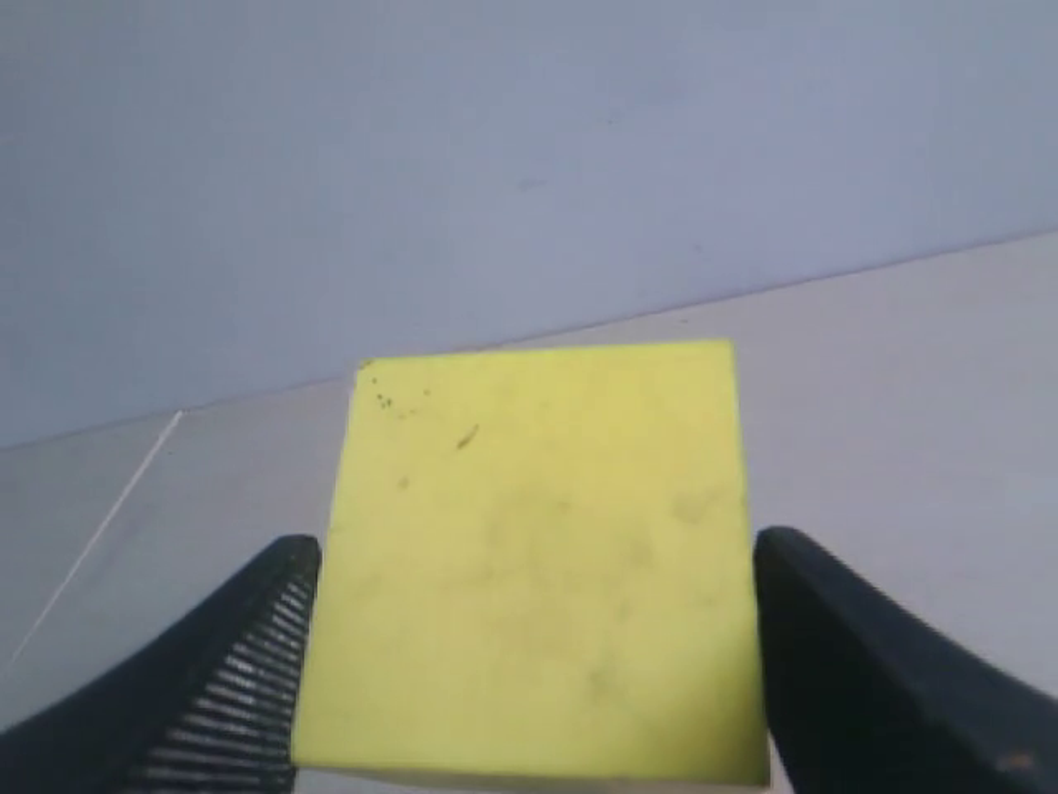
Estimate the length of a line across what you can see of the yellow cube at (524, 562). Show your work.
Physical span ≈ 5.8 cm
Edge pixels: (324, 562), (751, 562)
Span in pixels = 751 - 324 = 427 px
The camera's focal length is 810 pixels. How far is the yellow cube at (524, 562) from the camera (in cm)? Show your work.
Distance = focal length · physical span / span in pixels = 810 · 5.8 / 427 = 11.0 cm
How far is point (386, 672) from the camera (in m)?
0.106
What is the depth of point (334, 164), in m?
0.527
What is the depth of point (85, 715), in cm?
7.4
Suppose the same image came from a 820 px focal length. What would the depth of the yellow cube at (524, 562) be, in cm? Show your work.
Distance = focal length · physical span / span in pixels = 820 · 5.8 / 427 = 11.1 cm
